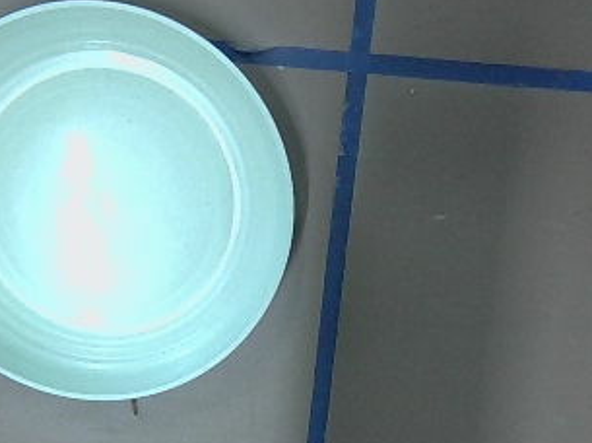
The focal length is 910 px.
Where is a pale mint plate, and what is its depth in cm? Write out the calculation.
Location: (94, 195)
Opposite edges: (93, 0), (93, 397)
Span in the image = 397 - 0 = 397 px
Real span ≈ 19.5 cm
Distance from the camera = focal length · real span / span in the image = 910 · 19.5 / 397 = 44.7 cm
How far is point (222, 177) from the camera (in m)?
0.456
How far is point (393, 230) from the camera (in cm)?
46.8
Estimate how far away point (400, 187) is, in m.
0.462
